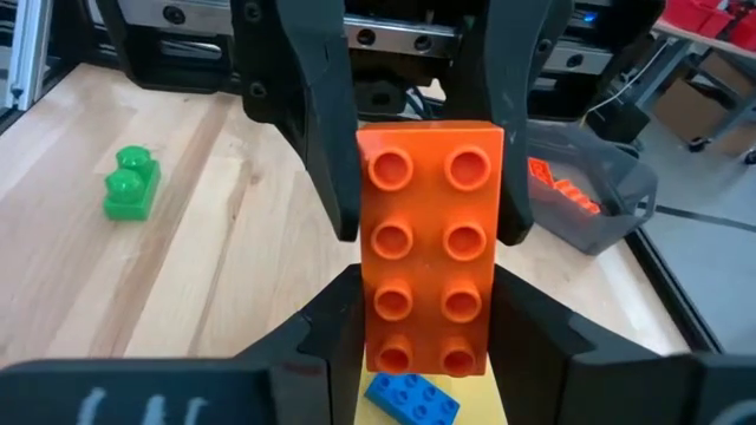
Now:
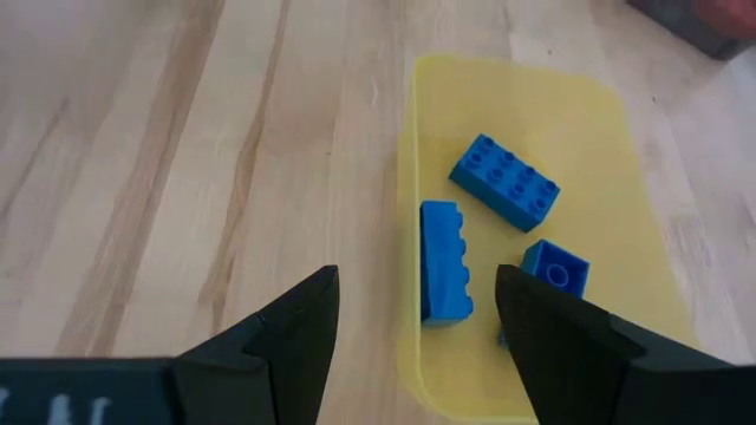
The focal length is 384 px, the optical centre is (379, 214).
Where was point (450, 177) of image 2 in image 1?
[365, 395]
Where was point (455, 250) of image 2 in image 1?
out of view
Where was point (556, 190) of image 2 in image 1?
[456, 407]
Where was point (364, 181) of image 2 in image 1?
hidden
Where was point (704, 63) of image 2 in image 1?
[580, 258]
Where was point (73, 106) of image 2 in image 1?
[9, 347]
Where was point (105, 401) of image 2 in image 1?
on the gripper
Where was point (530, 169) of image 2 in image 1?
[433, 387]
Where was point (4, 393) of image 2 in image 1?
on the gripper
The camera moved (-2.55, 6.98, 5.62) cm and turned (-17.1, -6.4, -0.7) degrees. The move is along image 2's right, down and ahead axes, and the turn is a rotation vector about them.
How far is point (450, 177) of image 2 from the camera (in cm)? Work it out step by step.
Same point in image 1: (365, 395)
Lens distortion: small
Without the rotation = (365, 395) rotated by (17.1, 6.4, 0.7) degrees = (406, 269)
Parallax in y = 269 - 177 = 92 px
Pixels from centre = 269 - 214 = 55 px
Depth = (focal length * move down - pixels from centre * move ahead) / parallax = (384 * 6.98 - 55 * 5.62) / 92 = (2680.32 - 309.1) / 92 = 2371.22 / 92 = 25.8 cm
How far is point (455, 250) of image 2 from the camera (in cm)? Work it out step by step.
Same point in image 1: out of view, so can't triangulate
Depth by eye: about 19.9 cm
